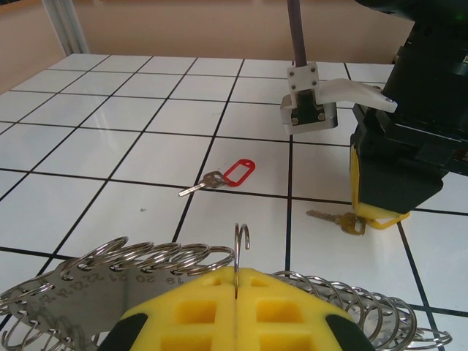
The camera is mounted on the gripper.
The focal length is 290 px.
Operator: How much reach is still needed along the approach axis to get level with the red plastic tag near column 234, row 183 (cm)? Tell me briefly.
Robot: 20.7 centimeters from the fingertips.
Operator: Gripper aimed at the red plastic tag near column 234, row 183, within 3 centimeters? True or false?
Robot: false
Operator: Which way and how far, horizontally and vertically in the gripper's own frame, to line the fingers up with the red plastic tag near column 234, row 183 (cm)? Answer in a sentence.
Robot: You'd move 0.1 centimeters left and 7.2 centimeters down.
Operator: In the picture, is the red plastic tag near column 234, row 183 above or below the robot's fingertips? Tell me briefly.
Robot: In the picture, the red plastic tag near column 234, row 183 is above the robot's fingertips.
